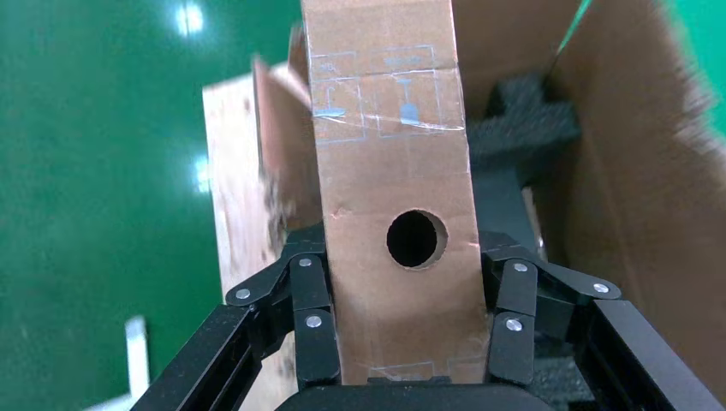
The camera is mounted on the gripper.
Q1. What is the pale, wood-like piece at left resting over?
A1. The pale piece is over the shiny green surface.

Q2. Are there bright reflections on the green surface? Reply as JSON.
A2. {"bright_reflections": true}

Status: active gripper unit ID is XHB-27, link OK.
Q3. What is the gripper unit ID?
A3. It is XHB-27.

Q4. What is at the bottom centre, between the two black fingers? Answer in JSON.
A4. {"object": "brown cardboard piece with a round hole"}

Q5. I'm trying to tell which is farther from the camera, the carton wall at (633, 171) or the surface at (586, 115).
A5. The surface at (586, 115).

